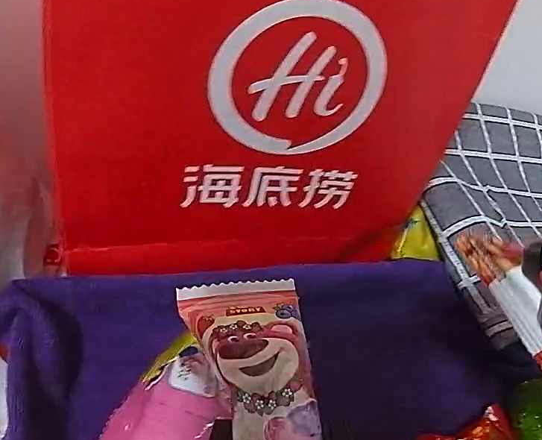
### 30 cm: is the stiff red paper bag near column 286, row 47 farther than that from the camera?
Options: No | Yes
No

### Which has the larger distance to the camera, the spot at column 253, row 173 or the fuzzy purple cloth near column 362, row 321?
Options: the fuzzy purple cloth near column 362, row 321 | the spot at column 253, row 173
the fuzzy purple cloth near column 362, row 321

### Give the depth of the spot at column 16, row 72 relative to the camera.
Options: 15.5 cm | 26.4 cm
26.4 cm

### Who is nearer to the camera, the spot at column 274, row 382 or the spot at column 154, row 385?
Options: the spot at column 274, row 382 | the spot at column 154, row 385
the spot at column 274, row 382

### what depth is the spot at column 426, row 230 at
Options: 33.4 cm | 20.5 cm
33.4 cm

### Can you tell if the spot at column 300, row 83 is more than 50 cm away from the camera?
Options: Yes | No
No

### Determine the distance from the fuzzy purple cloth near column 362, row 321 to the stiff red paper bag near column 286, row 47.
Options: 18.6 cm | 9.7 cm
18.6 cm

